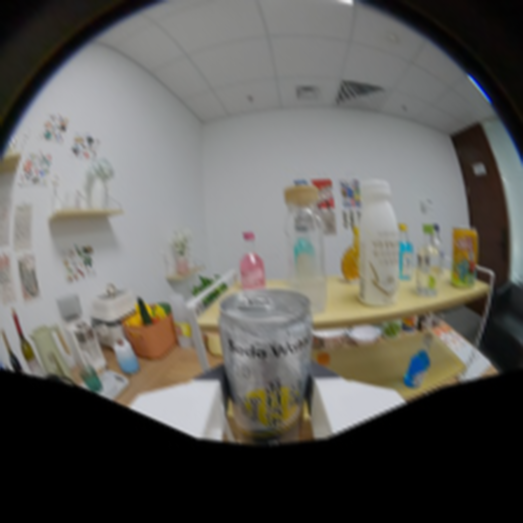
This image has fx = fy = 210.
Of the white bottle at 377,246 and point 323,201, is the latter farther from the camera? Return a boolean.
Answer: true
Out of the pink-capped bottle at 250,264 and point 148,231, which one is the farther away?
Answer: point 148,231
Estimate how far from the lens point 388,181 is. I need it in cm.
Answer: 175.5
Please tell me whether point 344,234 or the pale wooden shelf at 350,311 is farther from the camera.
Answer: point 344,234
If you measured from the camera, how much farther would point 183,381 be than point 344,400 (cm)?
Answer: 45.6
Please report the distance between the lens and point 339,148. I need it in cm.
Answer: 178.4
